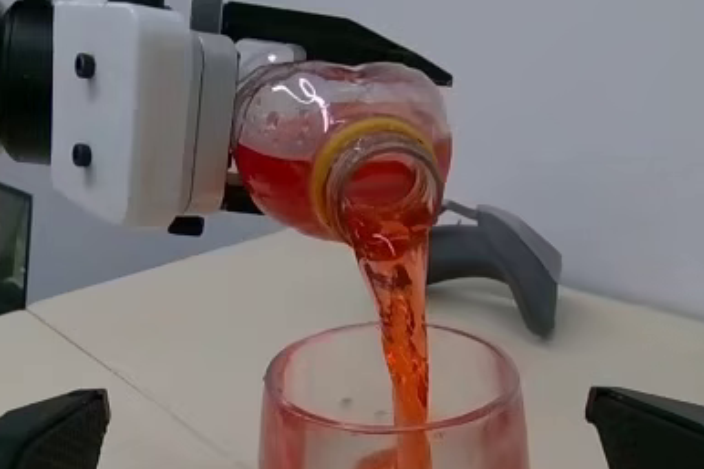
Measure the width of the bottle at 341,146 from the image. Measure in centimetres.

5.7

How far away from the viewer does the bottle at 341,146 sit, in centimetres?

17.7

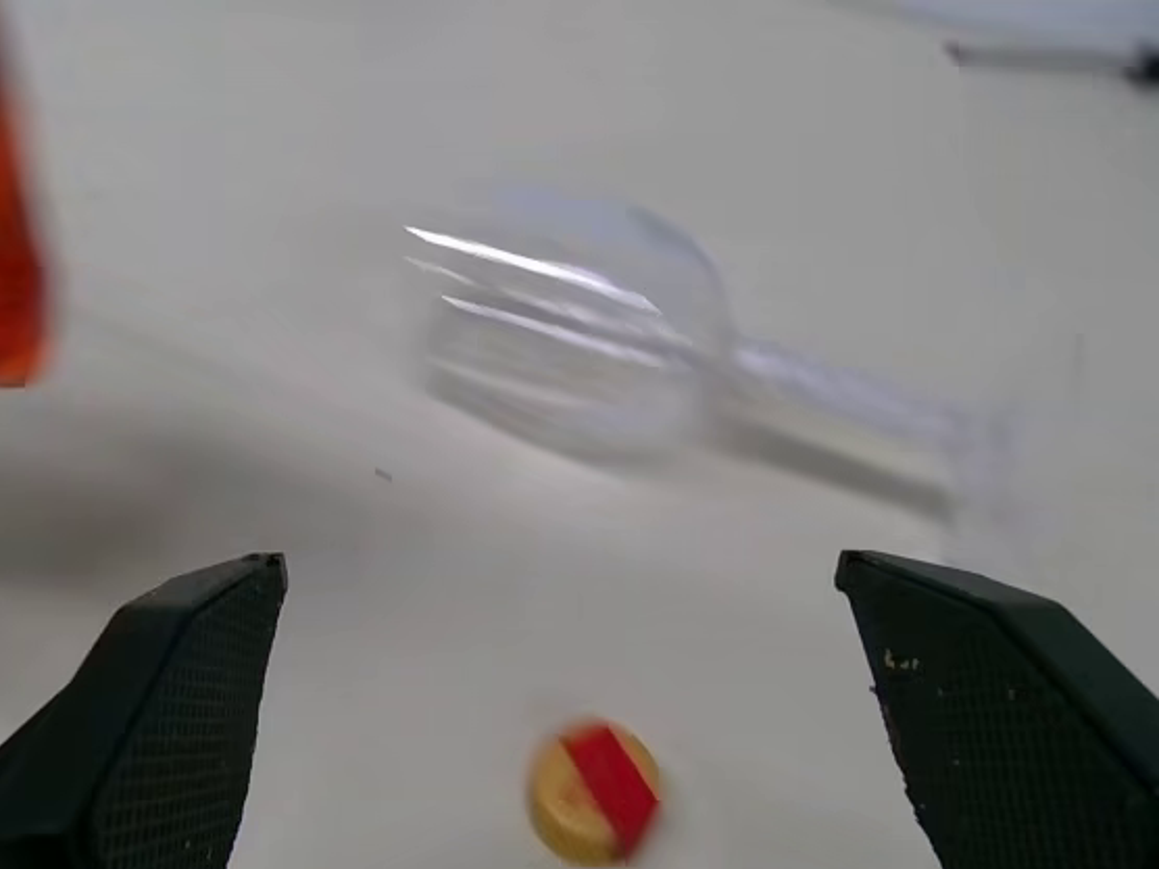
Measure the width of the red strip at 624,797 from the image. Measure in centimetres.

1.2

How far away from the viewer does the red strip at 624,797 sit, in centimetres?

18.1

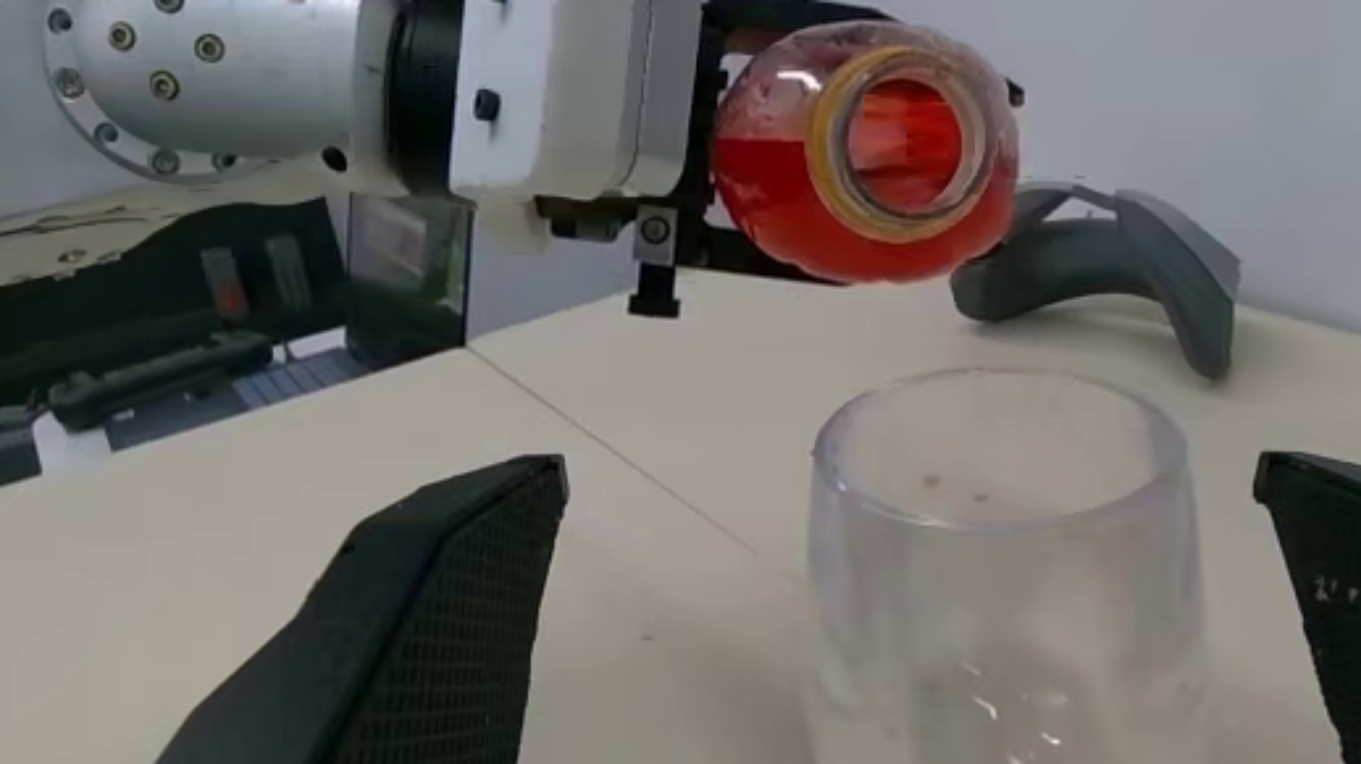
How far away from the viewer does the bottle at 865,153 sit, in centimetres?

18.0

